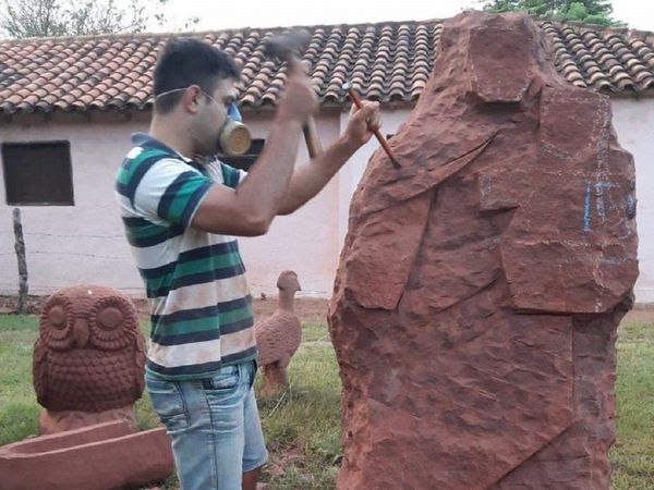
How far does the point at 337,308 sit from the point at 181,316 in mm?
771

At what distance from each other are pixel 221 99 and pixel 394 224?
2.57 ft

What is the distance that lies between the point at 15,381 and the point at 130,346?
6.54 feet

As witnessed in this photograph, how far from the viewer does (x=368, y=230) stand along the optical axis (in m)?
2.52

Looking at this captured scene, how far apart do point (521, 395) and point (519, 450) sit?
0.59 ft

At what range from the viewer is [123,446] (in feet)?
11.9

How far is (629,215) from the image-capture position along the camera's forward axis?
7.97 feet

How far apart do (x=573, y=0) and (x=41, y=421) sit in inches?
638

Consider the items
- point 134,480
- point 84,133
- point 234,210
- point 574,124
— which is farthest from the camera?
point 84,133

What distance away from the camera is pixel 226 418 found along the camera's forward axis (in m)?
1.95

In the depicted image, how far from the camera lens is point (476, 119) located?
251 cm

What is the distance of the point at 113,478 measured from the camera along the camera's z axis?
11.8 feet

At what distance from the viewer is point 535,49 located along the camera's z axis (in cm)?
251

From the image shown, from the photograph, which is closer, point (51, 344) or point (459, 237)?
point (459, 237)

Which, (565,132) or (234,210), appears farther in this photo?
(565,132)

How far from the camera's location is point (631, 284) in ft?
7.92

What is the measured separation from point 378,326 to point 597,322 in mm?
712

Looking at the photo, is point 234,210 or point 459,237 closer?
point 234,210

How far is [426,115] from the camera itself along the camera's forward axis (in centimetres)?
260

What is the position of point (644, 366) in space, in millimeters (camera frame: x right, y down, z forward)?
(2325, 889, 5512)

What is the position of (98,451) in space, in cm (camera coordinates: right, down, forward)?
(-108, 98, 358)

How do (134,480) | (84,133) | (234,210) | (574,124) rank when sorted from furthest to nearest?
(84,133) → (134,480) → (574,124) → (234,210)

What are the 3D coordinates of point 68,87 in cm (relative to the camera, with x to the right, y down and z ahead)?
(-338, -206, 984)
